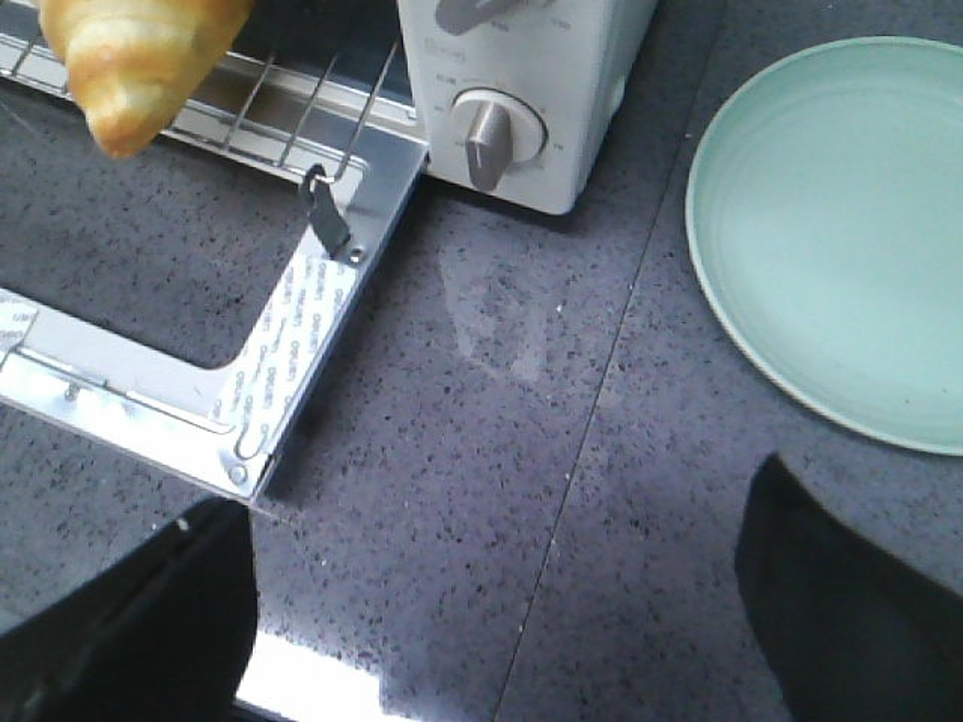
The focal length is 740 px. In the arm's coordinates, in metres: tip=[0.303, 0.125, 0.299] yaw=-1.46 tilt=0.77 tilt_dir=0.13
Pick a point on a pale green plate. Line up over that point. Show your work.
Pale green plate: pixel (823, 203)
Going straight down, the gripper lands at: (506, 618)
Gap right in the image ~ 0.151 m
Gap up in the image ~ 0.175 m
Image right, in the arm's axes = (cos(yaw), sin(yaw)) = (cos(-1.46), sin(-1.46)) = (0.111, -0.994)
Image up, in the arm's axes = (-sin(yaw), cos(yaw)) = (0.994, 0.111)
Move = gap right * image right + gap up * image up = 0.151 * (0.111, -0.994) + 0.175 * (0.994, 0.111) = (0.191, -0.131) m
Target = tip + move = (0.303, 0.125) + (0.191, -0.131) = (0.494, -0.006) m
Length of the move = sqrt(0.191**2 + (-0.131)**2) = 0.232 m
Lined up to begin with (within 0.02 m)? 0.232 >= 0.02, so no
